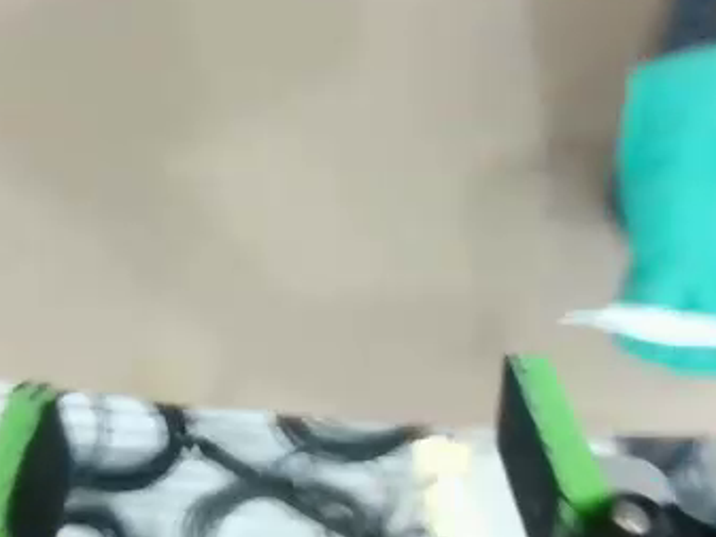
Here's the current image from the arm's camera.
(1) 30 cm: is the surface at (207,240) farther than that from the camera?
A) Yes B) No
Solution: A)
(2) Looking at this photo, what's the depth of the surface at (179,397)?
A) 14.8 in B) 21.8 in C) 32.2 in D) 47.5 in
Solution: B)
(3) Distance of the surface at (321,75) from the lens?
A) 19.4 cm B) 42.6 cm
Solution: B)
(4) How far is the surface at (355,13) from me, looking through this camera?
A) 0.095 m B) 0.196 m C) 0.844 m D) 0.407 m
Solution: D)
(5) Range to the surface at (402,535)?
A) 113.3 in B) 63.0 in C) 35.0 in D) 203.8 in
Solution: C)
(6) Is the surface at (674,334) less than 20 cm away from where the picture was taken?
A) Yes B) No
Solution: B)
